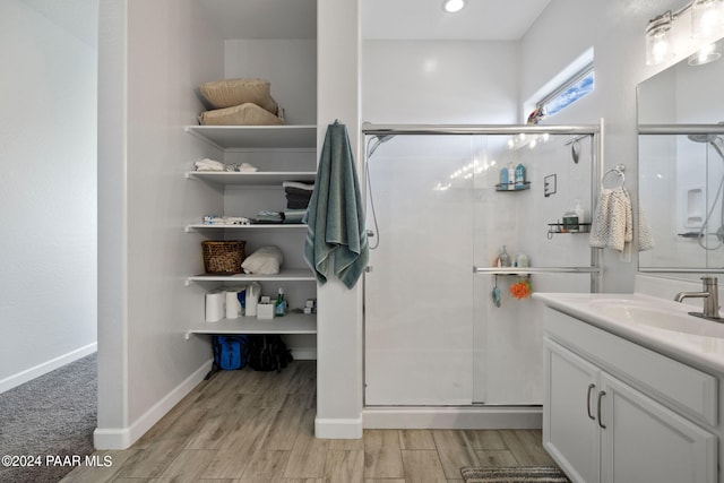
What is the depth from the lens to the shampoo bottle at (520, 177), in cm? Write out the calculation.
Edge pixels: (519, 163), (521, 190)
Physical span across the view ≈ 16.2 cm
Span in the image = √((521 − 519)² + (190 − 163)²) = 27 px
Focal length ≈ 360 px
Distance from the camera = focal length × physical span / span in the image = 360 × 16.2 / 27 = 216.0 cm
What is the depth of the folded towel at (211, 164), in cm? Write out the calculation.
Edge pixels: (194, 165), (224, 165)
Physical span across the view ≈ 21.0 cm
Span in the image = 224 − 194 = 30 px
Distance from the camera = focal length × physical span / span in the image = 360 × 21.0 / 30 = 252.0 cm
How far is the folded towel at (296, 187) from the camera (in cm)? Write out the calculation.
Edge pixels: (282, 185), (314, 188)
Physical span across the view ≈ 22.9 cm
Span in the image = √((314 − 282)² + (188 − 185)²) = 32 px
Distance from the camera = focal length × physical span / span in the image = 360 × 22.9 / 32 = 257.6 cm
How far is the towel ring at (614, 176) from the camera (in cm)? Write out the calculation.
Edge pixels: (601, 178), (625, 178)
Physical span across the view ≈ 12.9 cm
Span in the image = 625 − 601 = 24 px
Distance from the camera = focal length × physical span / span in the image = 360 × 12.9 / 24 = 193.5 cm
